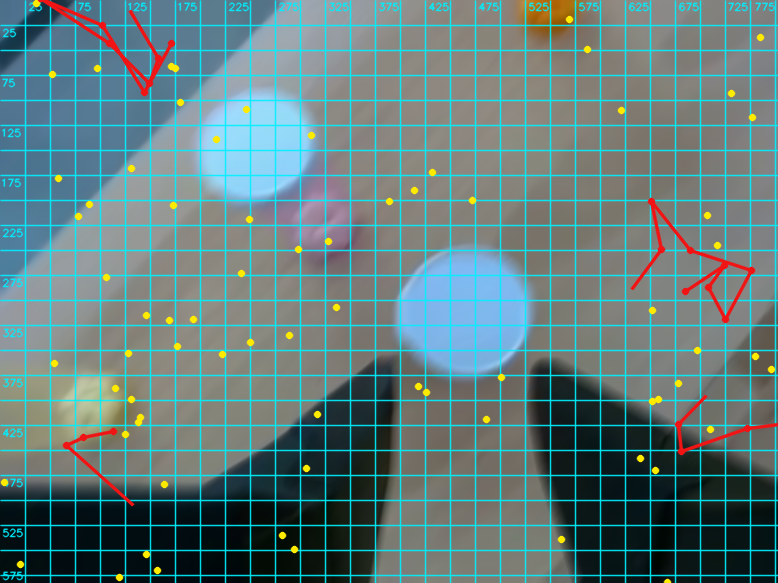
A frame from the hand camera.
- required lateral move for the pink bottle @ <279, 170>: Left
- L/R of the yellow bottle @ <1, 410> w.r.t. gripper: Left
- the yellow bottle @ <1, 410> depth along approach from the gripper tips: 0.009 metres
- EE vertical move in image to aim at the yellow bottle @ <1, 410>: Down
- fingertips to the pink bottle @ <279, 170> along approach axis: 0.020 metres
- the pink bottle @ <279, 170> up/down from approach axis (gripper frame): 0.042 metres up
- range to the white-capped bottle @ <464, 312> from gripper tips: 0.016 metres
